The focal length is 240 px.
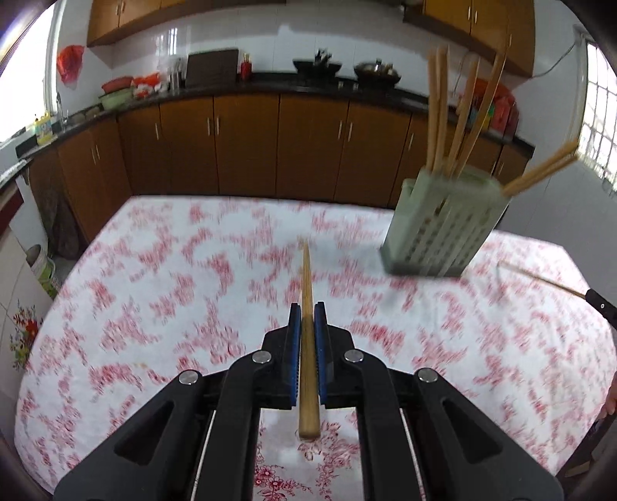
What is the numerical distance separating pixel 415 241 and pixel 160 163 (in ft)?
5.241

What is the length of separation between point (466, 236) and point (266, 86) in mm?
1274

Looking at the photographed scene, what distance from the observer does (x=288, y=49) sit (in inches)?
48.97

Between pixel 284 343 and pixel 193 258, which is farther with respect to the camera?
pixel 193 258

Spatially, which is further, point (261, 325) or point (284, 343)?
point (261, 325)

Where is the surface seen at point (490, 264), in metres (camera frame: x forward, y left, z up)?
(0.326, -0.320, -0.024)

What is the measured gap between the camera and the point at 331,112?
3.708 feet

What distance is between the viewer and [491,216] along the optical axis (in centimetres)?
21.6

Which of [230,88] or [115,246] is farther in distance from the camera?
[230,88]

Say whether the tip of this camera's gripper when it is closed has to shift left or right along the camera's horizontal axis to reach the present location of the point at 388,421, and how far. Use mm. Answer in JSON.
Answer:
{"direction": "right", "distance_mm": 20}

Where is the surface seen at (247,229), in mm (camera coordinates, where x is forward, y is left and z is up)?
(320, 83, 29)

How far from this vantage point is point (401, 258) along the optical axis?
0.891ft

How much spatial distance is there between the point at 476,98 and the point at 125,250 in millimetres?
2303

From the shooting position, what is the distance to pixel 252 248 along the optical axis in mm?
296

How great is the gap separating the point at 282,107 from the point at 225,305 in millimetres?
1205

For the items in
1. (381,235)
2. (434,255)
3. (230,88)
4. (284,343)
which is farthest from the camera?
(230,88)

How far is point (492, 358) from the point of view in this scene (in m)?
0.196

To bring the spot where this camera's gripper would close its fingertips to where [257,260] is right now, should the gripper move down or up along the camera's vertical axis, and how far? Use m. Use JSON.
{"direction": "up", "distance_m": 0.023}

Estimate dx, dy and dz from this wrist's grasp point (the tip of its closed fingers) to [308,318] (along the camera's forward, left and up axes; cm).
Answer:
(-1.6, -0.1, 0.1)

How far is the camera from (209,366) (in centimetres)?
17.9

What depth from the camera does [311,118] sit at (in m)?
1.154

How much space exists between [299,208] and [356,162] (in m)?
1.105

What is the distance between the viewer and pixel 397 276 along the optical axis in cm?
28.7

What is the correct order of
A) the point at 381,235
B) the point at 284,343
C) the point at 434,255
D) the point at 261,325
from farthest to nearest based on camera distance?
the point at 381,235 > the point at 434,255 > the point at 261,325 > the point at 284,343

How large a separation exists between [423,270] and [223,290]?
0.245m

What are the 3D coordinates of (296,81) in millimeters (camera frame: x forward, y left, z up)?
(1310, 76, 1143)

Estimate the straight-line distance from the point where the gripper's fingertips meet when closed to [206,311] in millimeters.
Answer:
140
